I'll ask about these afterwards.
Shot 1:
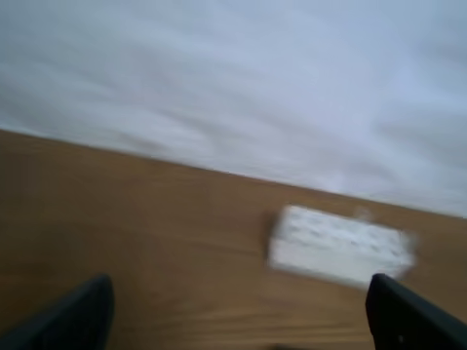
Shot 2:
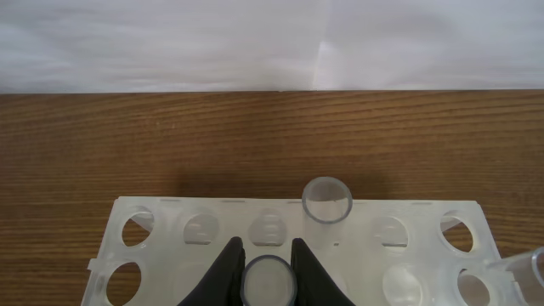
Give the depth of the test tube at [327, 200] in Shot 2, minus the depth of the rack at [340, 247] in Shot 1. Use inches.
-11.7 inches.

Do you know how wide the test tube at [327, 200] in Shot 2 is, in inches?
0.8 inches.

